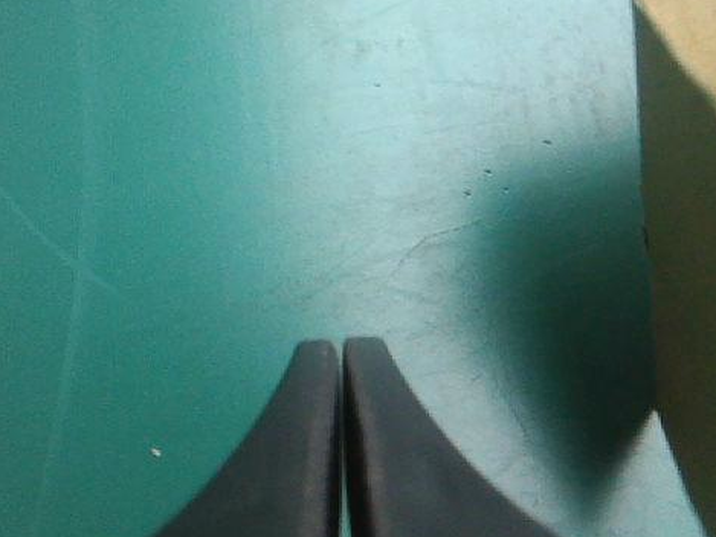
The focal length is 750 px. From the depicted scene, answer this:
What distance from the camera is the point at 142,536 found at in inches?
12.02

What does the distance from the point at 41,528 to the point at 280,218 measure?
0.500 feet

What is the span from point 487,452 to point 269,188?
0.141m

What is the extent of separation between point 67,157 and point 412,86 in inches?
6.06

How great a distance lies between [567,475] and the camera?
1.032ft

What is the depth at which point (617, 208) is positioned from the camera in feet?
1.074

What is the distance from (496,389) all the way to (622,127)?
0.127 meters

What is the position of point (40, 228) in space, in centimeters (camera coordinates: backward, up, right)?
(-31.7, 1.7, -13.4)

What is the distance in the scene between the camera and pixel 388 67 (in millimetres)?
331

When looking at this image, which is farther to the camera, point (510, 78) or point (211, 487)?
point (510, 78)

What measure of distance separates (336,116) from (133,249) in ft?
0.342

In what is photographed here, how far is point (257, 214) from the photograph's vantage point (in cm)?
32.1

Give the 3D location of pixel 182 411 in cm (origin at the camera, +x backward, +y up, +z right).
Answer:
(-31.1, -5.7, -7.1)

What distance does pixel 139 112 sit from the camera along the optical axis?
0.324 m

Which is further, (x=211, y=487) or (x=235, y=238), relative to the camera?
(x=235, y=238)

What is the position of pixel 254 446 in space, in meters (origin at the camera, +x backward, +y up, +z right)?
(-0.087, -0.020, -0.012)

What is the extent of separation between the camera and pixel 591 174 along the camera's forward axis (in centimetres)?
32.9

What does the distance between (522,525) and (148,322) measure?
0.263 meters

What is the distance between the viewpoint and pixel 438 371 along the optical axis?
0.317m

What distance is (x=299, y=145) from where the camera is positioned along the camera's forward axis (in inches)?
12.80
